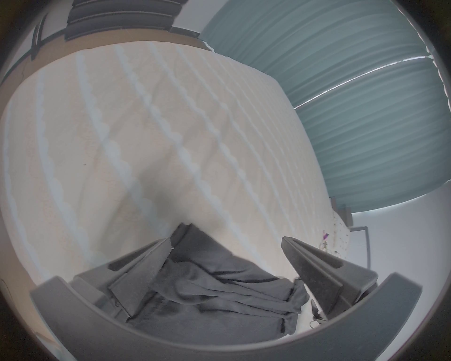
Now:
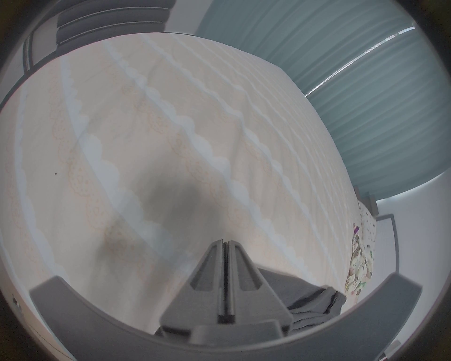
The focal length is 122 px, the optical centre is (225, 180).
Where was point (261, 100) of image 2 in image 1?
[241, 117]
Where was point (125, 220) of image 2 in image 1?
[133, 197]
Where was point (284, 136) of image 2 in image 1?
[255, 150]
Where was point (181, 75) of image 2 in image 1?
[177, 94]
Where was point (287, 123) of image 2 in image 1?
[262, 138]
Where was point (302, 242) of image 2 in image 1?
[256, 233]
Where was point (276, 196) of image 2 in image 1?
[236, 195]
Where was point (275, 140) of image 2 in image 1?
[245, 152]
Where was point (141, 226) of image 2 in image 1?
[143, 201]
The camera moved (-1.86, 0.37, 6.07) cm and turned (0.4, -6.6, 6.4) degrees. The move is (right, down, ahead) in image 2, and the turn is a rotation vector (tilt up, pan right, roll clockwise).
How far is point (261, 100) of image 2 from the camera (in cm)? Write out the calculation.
Match in image 1: (241, 117)
Lens distortion: too large to triangulate
Depth by eye ≈ 22.3 cm
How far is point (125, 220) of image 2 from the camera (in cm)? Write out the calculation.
Match in image 1: (133, 197)
Lens distortion: too large to triangulate
Depth by eye ≈ 6.4 cm
